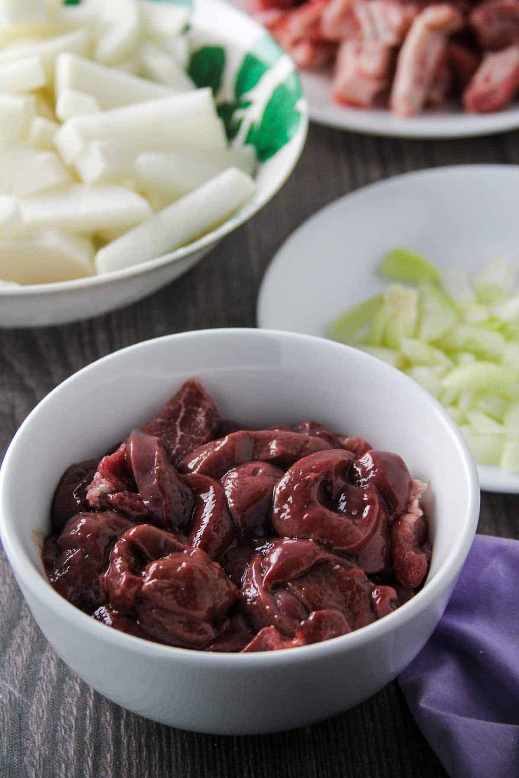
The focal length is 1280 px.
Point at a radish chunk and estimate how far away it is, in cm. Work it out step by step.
Pixel: (140, 123)
Edge pixels: (56, 137), (218, 118)
Apparent size = √((218 − 56)² + (137 − 118)²) = 163 px
Real size ≈ 6.5 cm
Distance = focal length × real size ÷ apparent size = 1280 × 6.5 ÷ 163 = 51.0 cm
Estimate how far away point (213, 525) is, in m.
0.363
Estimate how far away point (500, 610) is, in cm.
40.0
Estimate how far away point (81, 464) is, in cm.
39.3
